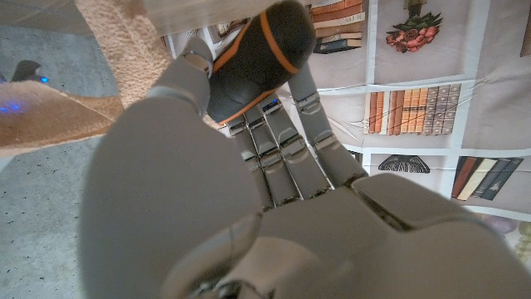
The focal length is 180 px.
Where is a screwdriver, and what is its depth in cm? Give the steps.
Position in the image: (259, 53)
Edge pixels: (234, 39), (281, 86)
Span in the image = sqrt((281 - 234)^2 + (86 - 39)^2) = 66 px
Real span: about 3.6 cm
Distance = focal length * real span / span in the image = 180 * 3.6 / 66 = 9.8 cm
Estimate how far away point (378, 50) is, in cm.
45.1
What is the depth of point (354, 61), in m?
0.478
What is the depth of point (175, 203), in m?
0.046
